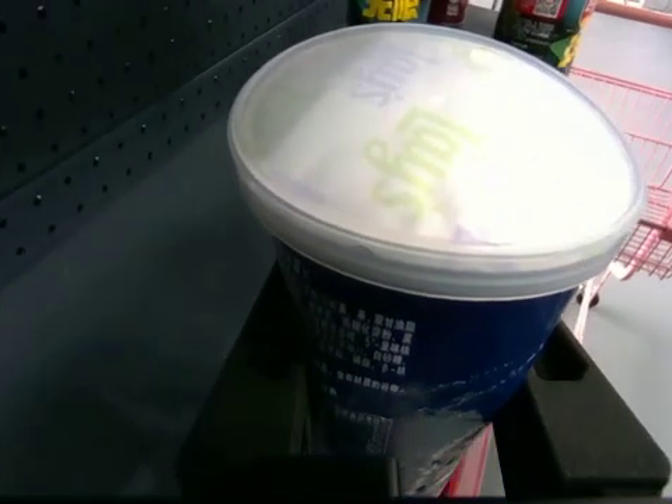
| camera-to-point at (x=80, y=347) distance | 282mm |
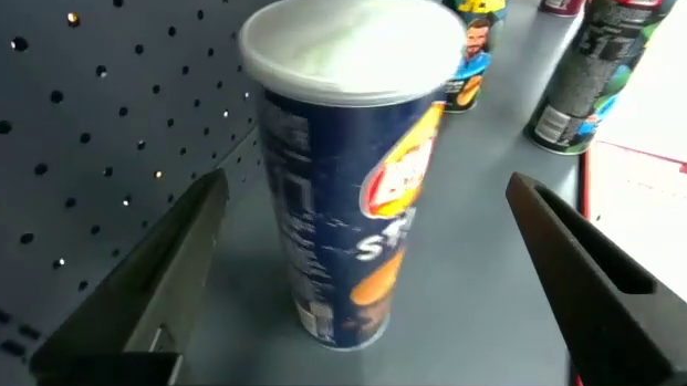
| camera-to-can at (x=354, y=205) distance | 140mm |
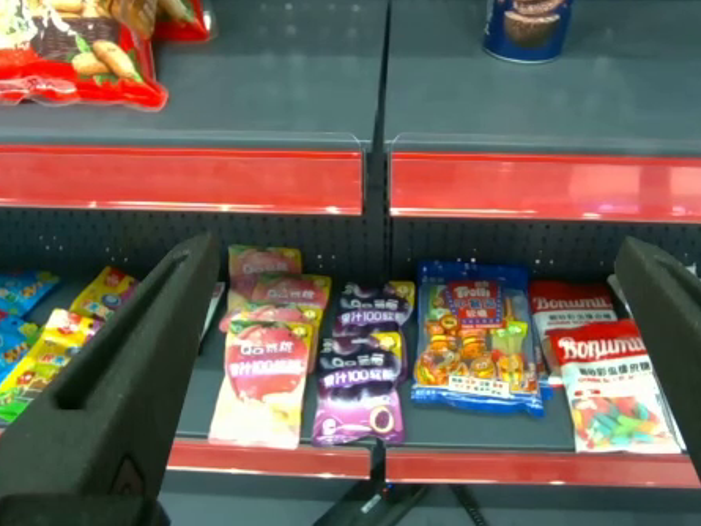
| camera-to-sweet packets at (x=352, y=378) distance | 646mm |
